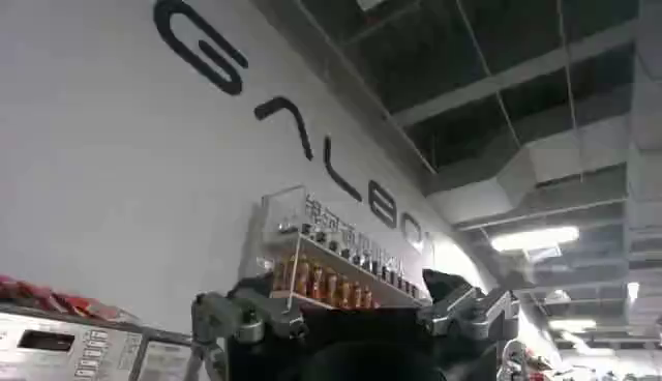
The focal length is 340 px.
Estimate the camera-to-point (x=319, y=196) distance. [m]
Around 2.4 meters
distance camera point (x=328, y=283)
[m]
Around 1.8 meters
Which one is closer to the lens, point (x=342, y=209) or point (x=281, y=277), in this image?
Point (x=281, y=277)
